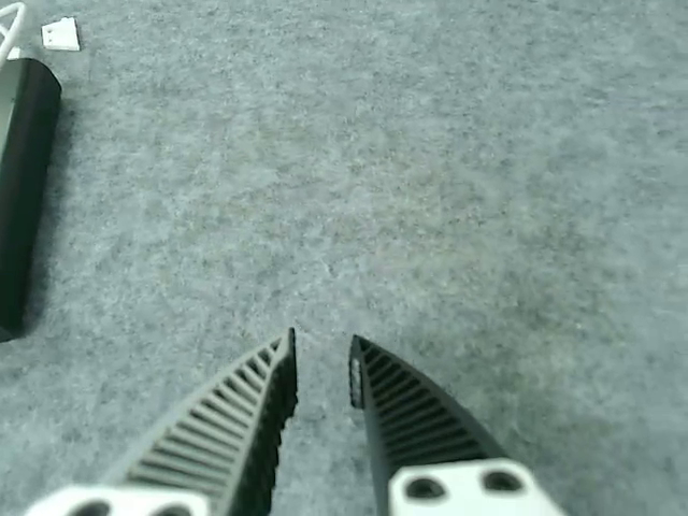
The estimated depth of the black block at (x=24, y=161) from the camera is 21.8 cm.
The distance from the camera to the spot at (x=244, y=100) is 25.5 cm.
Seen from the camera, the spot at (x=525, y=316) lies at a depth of 19.6 cm.
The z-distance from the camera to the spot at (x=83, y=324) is 20.1 cm.
